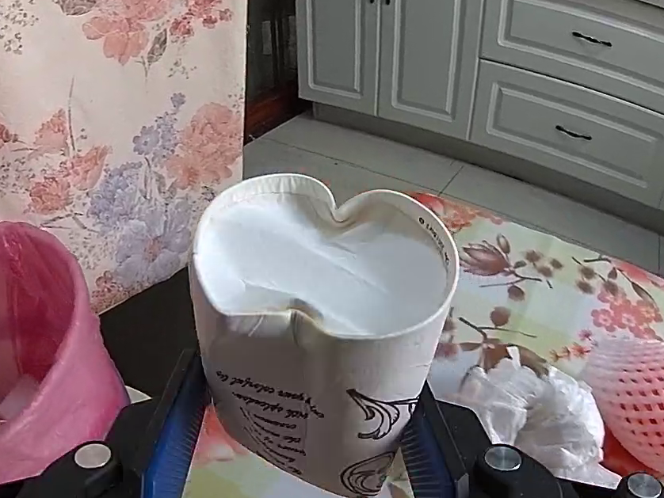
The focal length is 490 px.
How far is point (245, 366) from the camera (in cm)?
8.7
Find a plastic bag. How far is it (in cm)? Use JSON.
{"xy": [550, 416], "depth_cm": 21.9}
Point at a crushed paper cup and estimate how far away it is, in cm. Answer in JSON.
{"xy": [321, 306], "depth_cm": 8.2}
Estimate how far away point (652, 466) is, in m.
0.219
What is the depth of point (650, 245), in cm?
134.9
